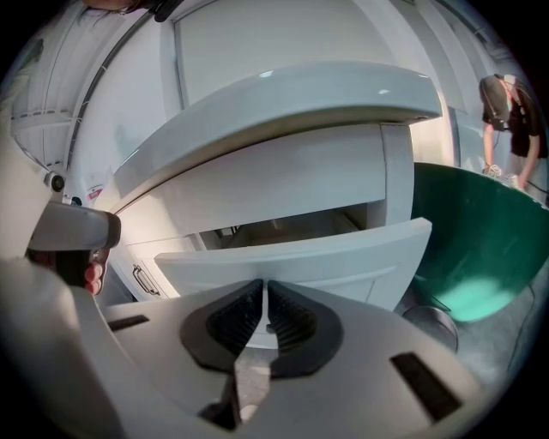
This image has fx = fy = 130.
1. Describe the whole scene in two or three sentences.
A gripper with dark ribbed fingers points at a white cabinet with a pale countertop and a partly open drawer. To the right is a big, rounded green container, with a person in a dark top leaning over behind it. The view is strongly curved by a wide-angle lens, and the corners are black.
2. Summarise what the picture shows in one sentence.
A wide-angle view from a gripper shows a white cabinet with an open drawer, beside a large green container and a person bending over.
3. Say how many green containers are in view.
There is one green container.
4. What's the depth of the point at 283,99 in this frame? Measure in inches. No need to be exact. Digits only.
3
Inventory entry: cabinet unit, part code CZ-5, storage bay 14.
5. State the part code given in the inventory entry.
The part code is CZ-5.
